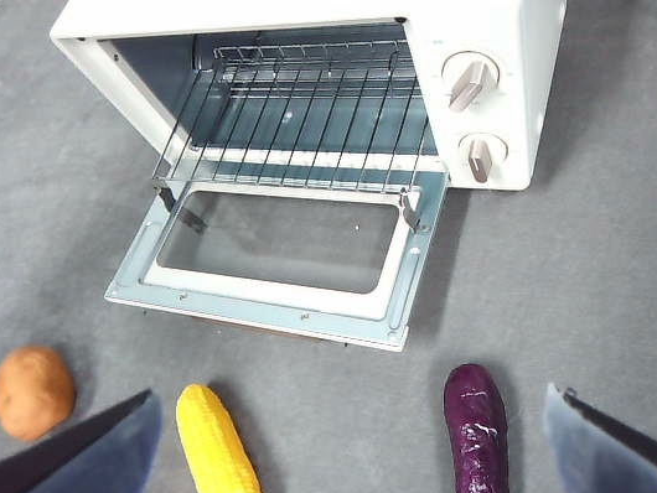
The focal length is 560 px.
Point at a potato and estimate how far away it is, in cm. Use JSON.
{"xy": [34, 390], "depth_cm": 48.5}
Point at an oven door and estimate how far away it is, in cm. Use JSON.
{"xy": [277, 254], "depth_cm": 53.6}
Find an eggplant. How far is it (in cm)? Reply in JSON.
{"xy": [480, 471], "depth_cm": 36.6}
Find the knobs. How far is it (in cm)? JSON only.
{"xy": [470, 82], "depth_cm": 34.9}
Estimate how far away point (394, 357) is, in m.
0.457
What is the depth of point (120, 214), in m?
0.619
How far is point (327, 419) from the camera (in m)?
0.450
